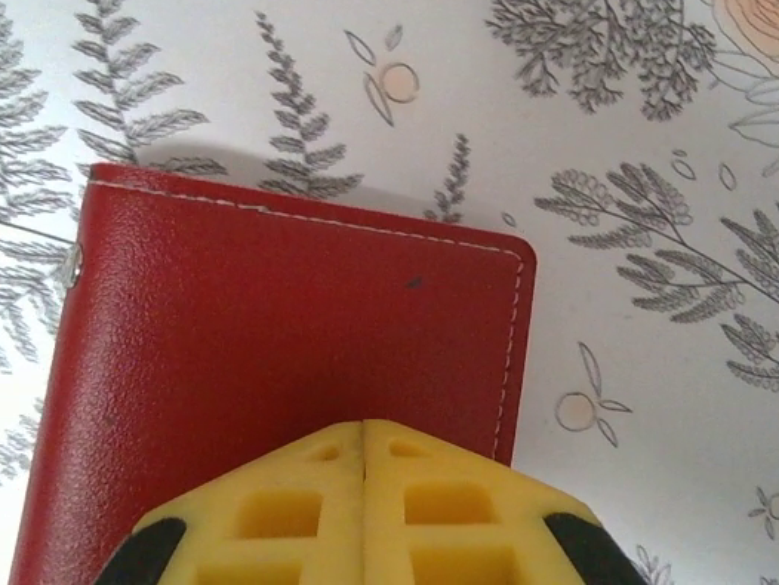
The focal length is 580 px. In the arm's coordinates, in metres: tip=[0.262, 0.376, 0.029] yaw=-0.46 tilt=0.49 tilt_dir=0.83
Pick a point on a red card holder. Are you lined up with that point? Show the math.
Red card holder: pixel (292, 319)
Going straight down, the gripper lands at: (350, 422)
Error right in the picture ~ -0.010 m
Error up in the picture ~ 0.021 m
Picture right, in the arm's axes = (cos(yaw), sin(yaw)) = (cos(-0.46), sin(-0.46)) = (0.896, -0.444)
Picture up, in the arm's axes = (-sin(yaw), cos(yaw)) = (0.444, 0.896)
Move = error right * picture right + error up * picture up = -0.010 * (0.896, -0.444) + 0.021 * (0.444, 0.896) = (0.000, 0.023) m
New position = tip + move = (0.262, 0.376) + (0.000, 0.023) = (0.262, 0.399) m
Distance to move = sqrt(0.000**2 + 0.023**2) = 0.023 m
Lined up (within 0.02 m)? 0.023 >= 0.02, so no
